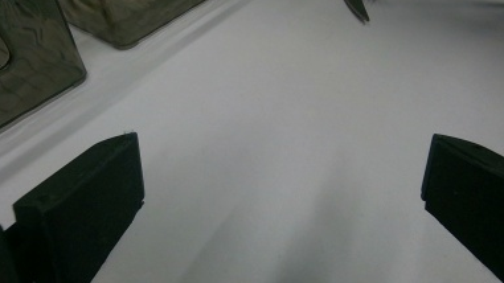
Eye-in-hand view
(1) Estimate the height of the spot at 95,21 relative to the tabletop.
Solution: 19 mm
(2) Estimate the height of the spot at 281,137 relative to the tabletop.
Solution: 0 mm
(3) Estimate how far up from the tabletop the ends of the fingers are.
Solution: 44 mm
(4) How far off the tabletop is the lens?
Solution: 134 mm
